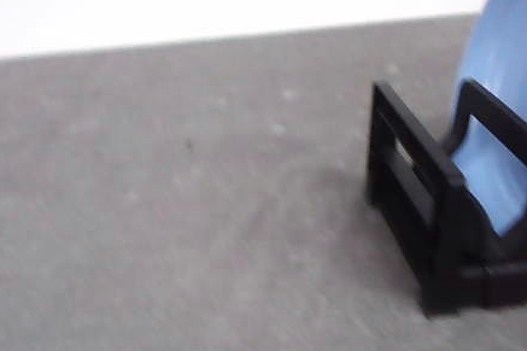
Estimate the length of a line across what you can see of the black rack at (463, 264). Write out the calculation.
Physical size: about 13.3 cm
Opposite edges: (474, 80), (500, 306)
Apparent size = sqrt((500 - 474)^2 + (306 - 80)^2) = 227 px
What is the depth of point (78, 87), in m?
0.61
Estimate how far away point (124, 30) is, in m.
0.69
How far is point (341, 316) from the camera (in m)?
0.29
